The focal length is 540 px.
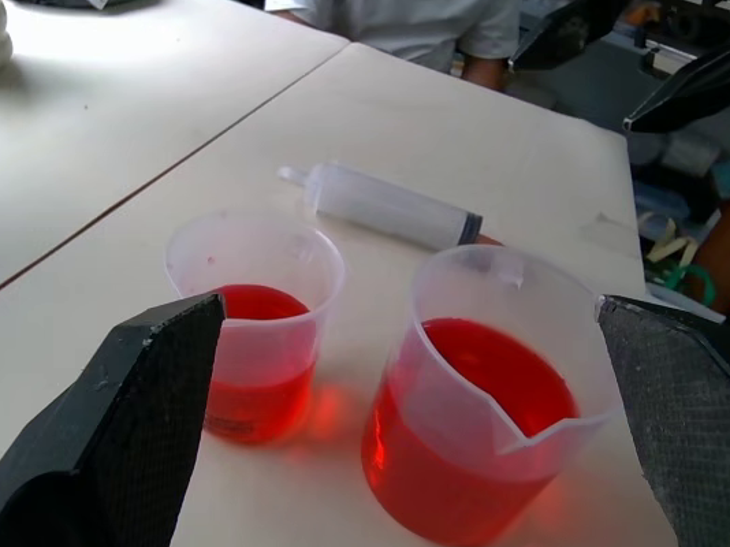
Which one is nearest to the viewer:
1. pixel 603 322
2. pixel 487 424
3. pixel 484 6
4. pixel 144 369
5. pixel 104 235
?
pixel 144 369

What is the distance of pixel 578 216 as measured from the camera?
485 millimetres

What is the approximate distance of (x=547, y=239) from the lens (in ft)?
1.450

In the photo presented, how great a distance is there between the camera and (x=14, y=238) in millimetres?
320

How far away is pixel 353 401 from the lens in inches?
11.27

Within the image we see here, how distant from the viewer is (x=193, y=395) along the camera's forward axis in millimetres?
85

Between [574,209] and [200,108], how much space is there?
35.7 cm

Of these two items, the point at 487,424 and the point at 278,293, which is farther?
the point at 278,293

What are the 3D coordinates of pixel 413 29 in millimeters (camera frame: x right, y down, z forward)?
(90, -453, 995)

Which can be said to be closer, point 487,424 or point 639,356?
point 639,356

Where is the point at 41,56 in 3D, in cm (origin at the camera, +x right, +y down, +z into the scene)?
(-31.3, -21.1, 51.3)

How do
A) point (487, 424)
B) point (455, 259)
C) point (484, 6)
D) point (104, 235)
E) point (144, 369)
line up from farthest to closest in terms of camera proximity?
point (484, 6) > point (104, 235) > point (455, 259) > point (487, 424) > point (144, 369)

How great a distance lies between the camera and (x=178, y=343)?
79mm

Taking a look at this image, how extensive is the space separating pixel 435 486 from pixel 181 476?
16.2cm

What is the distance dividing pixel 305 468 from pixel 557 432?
11.9 cm

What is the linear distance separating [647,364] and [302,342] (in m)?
0.169

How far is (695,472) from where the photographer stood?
0.233 feet

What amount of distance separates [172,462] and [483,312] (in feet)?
0.658

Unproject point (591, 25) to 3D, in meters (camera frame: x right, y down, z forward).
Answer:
(0.123, -0.135, 0.291)

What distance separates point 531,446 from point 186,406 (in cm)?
14.6

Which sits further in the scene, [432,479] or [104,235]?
[104,235]

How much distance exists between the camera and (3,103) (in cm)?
43.6

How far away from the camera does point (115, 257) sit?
328 millimetres
